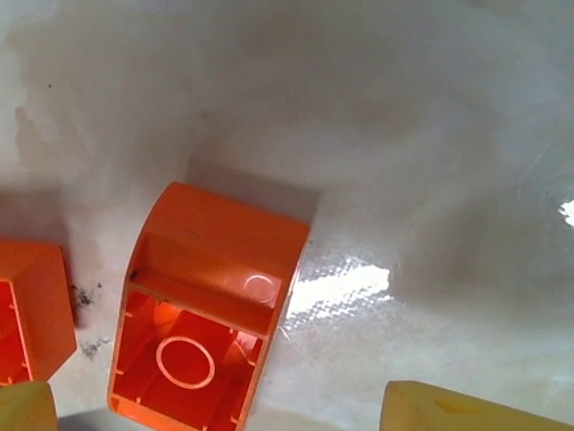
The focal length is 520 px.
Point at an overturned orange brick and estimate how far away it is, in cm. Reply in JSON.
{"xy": [208, 317], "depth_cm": 10.2}
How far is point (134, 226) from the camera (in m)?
0.128
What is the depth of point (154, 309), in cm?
11.5
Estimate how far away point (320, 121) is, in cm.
10.5
